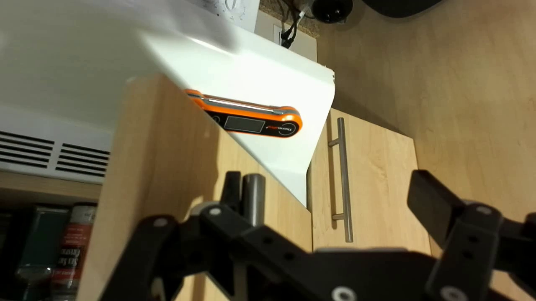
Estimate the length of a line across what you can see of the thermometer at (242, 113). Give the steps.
Real size ≈ 3.8 cm
Edges: (239, 132), (244, 102)
Size in pixels = √((244 − 239)² + (132 − 102)²) = 30 px
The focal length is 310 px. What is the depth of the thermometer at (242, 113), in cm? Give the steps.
Distance = focal length × real size / size in pixels = 310 × 3.8 / 30 = 39.3 cm
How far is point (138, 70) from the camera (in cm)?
30.8
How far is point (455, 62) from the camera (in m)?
0.661
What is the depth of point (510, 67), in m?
0.571
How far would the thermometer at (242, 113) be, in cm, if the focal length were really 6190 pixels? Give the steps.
Distance = focal length × real size / size in pixels = 6190 × 3.8 / 30 = 784.1 cm
